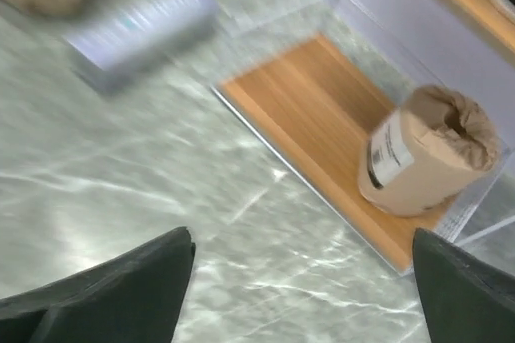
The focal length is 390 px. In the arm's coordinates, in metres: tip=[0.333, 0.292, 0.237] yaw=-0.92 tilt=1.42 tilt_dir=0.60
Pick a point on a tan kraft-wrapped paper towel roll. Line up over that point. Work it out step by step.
Tan kraft-wrapped paper towel roll: pixel (437, 143)
Where the gripper would land: (218, 339)
Offset right in the image: about 0.156 m
Offset up in the image: about 0.157 m
Image right, in the arm's axes = (cos(yaw), sin(yaw)) = (cos(-0.92), sin(-0.92)) = (0.606, -0.796)
Image up, in the arm's axes = (-sin(yaw), cos(yaw)) = (0.796, 0.606)
Move = offset right * image right + offset up * image up = 0.156 * (0.606, -0.796) + 0.157 * (0.796, 0.606) = (0.220, -0.029) m
Target = tip + move = (0.333, 0.292) + (0.220, -0.029) = (0.553, 0.263) m
Length of the move = sqrt(0.220^2 + (-0.029)^2) = 0.222 m
Lined up already (within 0.02 m)? 0.222 >= 0.02, so no
